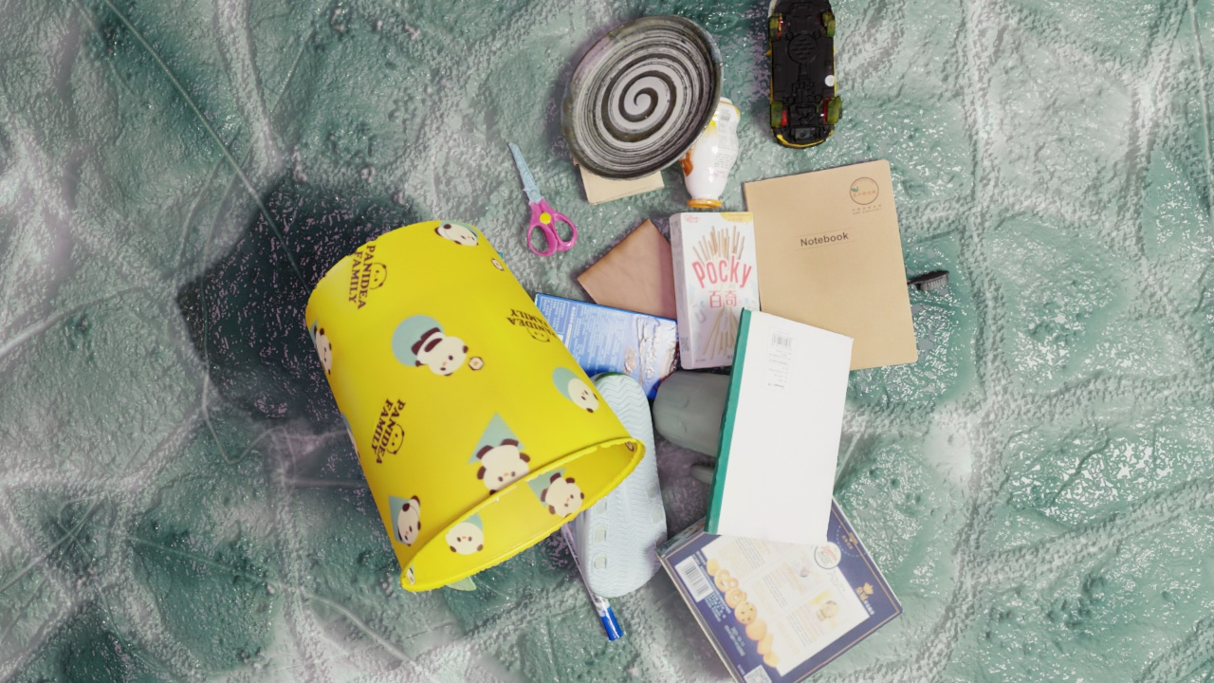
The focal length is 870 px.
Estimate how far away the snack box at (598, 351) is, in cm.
89.1
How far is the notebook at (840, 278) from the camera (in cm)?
88.8
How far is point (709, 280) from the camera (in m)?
0.874
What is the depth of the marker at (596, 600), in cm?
93.5
